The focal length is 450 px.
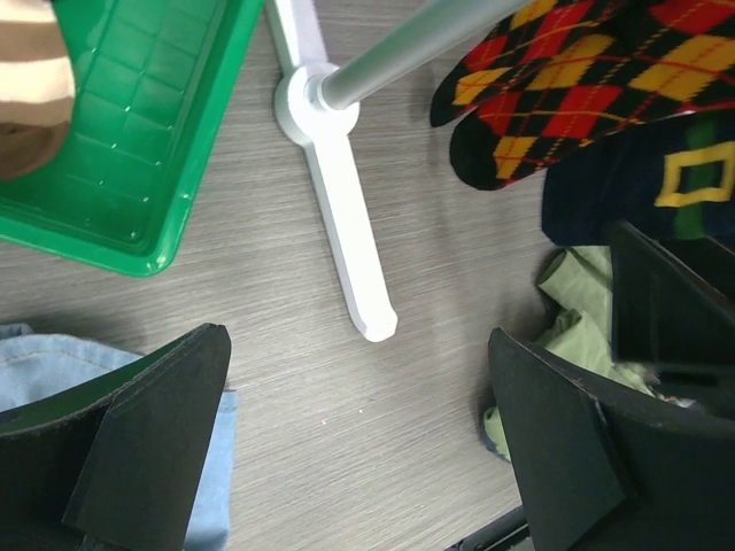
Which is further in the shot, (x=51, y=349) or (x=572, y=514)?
(x=51, y=349)

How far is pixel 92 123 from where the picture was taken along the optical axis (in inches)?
10.97

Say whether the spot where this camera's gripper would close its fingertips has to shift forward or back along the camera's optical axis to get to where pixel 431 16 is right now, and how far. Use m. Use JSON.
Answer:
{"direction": "forward", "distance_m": 0.050}

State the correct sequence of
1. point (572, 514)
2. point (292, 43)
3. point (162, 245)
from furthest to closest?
point (292, 43) → point (162, 245) → point (572, 514)

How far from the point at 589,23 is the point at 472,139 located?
4.61 inches

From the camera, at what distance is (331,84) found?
290 millimetres

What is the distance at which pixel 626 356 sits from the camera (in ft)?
0.85

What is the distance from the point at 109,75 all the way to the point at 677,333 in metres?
0.37

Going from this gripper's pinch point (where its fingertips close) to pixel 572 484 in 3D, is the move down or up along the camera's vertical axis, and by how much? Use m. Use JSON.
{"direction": "down", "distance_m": 0.024}

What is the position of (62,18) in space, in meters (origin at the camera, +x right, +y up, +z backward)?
(-0.183, 0.155, -0.267)

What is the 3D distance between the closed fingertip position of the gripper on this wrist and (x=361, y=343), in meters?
0.24

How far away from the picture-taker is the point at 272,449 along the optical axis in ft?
1.16

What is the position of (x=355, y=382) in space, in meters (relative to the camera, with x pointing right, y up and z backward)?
(-0.011, -0.089, -0.384)

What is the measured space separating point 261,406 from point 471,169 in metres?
0.25

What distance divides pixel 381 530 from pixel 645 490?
0.40 meters

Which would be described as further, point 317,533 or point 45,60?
point 317,533

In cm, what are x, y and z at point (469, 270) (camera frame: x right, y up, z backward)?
(9.7, 0.7, -43.6)

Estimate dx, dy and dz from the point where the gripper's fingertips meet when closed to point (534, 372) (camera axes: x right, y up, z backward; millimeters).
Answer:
(44, -5, 40)

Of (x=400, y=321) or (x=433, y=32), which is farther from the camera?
(x=400, y=321)

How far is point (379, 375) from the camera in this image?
1.296 feet

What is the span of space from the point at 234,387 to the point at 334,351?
0.08 meters

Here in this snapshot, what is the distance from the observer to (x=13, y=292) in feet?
0.88

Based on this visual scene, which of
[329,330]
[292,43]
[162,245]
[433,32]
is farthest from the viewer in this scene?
[329,330]

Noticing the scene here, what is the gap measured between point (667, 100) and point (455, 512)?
39.9 centimetres

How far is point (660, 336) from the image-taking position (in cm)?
24.4

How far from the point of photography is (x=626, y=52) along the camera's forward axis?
24.8cm

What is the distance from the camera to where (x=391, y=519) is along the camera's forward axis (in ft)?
1.35
